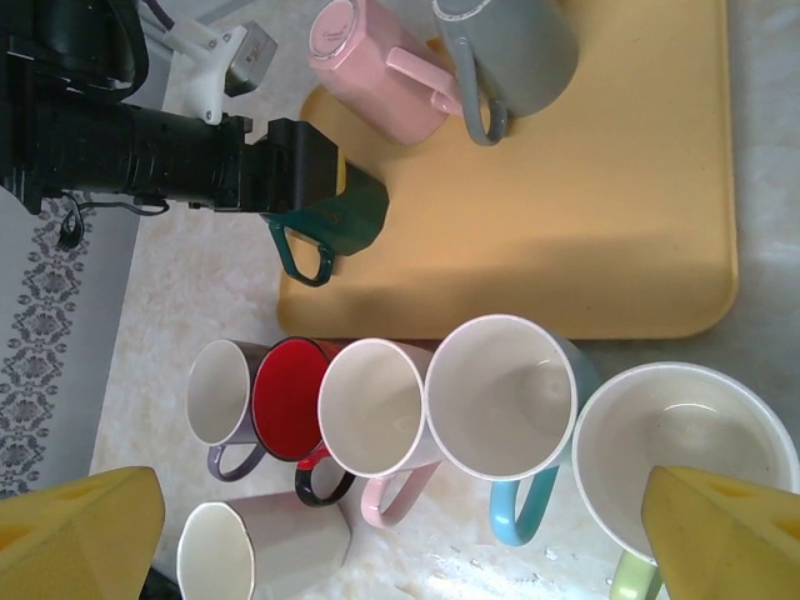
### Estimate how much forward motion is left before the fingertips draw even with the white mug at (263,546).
151 millimetres

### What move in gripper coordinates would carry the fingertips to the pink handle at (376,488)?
14 millimetres left, 155 millimetres down, 149 millimetres forward

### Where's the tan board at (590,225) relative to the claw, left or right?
right

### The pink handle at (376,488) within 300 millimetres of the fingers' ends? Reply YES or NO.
YES

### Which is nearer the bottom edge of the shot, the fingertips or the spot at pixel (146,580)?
the spot at pixel (146,580)

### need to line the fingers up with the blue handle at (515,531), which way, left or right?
right

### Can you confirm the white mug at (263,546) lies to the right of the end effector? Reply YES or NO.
NO

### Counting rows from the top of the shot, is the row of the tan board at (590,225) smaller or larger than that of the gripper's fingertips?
smaller

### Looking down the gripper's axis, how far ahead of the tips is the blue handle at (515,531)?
101 millimetres

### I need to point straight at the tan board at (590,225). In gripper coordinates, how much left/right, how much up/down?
131 millimetres right, 25 millimetres down

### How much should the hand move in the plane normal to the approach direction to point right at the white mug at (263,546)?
90 millimetres left, 210 millimetres down

